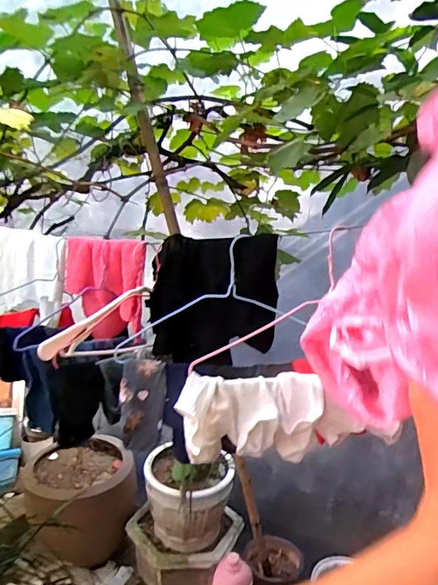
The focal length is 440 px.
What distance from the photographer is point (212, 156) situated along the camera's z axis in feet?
4.219

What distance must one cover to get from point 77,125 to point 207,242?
932mm

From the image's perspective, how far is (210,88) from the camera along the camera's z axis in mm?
1297

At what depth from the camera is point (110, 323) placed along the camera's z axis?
32.28 inches

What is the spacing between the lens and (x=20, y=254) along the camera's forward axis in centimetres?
104.9

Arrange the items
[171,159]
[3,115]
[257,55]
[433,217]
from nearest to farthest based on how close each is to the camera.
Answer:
[433,217] → [3,115] → [257,55] → [171,159]

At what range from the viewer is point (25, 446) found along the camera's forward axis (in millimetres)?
2307

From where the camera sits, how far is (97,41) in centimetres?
110.9

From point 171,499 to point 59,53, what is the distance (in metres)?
1.584

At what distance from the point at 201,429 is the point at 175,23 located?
102.5cm

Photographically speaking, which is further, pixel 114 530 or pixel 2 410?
pixel 2 410

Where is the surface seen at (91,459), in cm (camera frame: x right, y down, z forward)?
(-60.1, 78.8, 204.4)

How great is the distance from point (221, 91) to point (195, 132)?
5.70 inches

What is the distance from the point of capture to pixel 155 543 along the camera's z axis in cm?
172.9

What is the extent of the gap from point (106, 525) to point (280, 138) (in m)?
1.608

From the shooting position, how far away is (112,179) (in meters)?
1.476

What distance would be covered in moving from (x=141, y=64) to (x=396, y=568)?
136.8cm

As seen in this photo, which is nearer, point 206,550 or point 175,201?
point 175,201

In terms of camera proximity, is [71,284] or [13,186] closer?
[71,284]

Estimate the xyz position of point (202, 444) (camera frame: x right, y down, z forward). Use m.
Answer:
(-0.021, 0.189, 0.539)

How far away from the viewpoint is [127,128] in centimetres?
142.5

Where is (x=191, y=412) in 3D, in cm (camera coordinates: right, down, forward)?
(-3.4, 14.6, 52.9)

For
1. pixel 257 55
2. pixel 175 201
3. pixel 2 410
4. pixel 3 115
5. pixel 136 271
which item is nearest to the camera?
pixel 136 271
